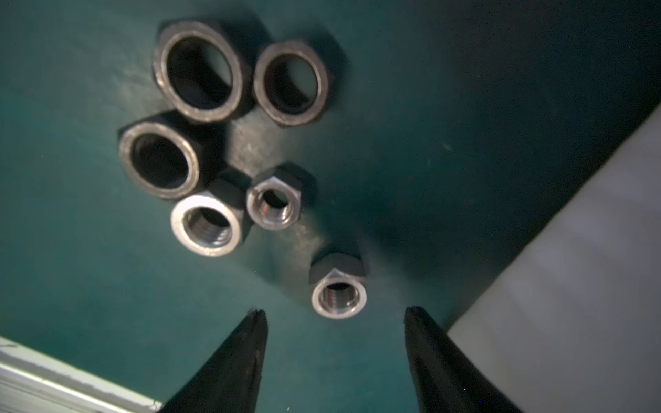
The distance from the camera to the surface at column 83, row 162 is 8.0 cm.
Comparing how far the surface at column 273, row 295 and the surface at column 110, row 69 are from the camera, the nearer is the surface at column 110, row 69.
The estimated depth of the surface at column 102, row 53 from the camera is 6.7 cm.
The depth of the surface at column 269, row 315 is 11.4 cm.
